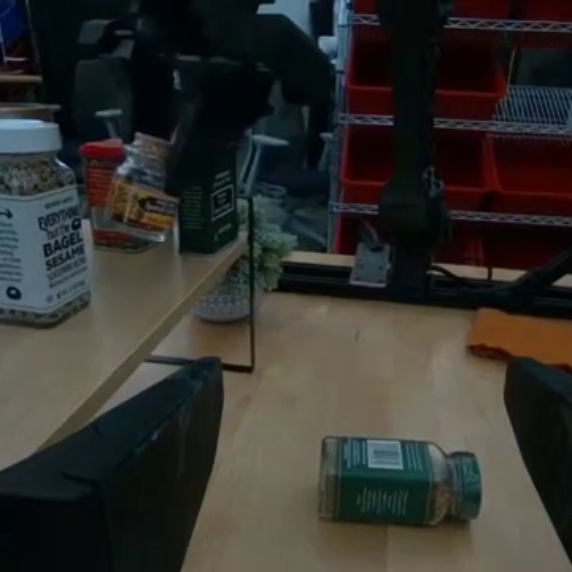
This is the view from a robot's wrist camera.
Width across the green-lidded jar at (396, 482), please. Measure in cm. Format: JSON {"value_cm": 5.4}
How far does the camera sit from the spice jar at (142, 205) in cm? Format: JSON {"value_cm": 30.7}
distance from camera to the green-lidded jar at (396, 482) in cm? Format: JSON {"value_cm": 33.3}
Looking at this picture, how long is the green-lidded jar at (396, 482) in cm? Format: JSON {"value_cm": 10.5}
